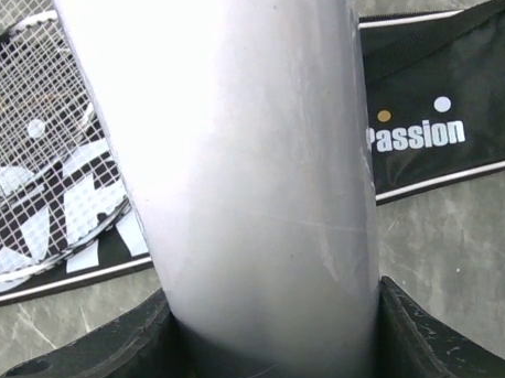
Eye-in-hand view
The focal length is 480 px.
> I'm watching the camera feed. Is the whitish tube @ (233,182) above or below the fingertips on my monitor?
above
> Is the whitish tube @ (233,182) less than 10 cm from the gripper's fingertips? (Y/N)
Y
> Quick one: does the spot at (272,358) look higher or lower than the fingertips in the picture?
lower
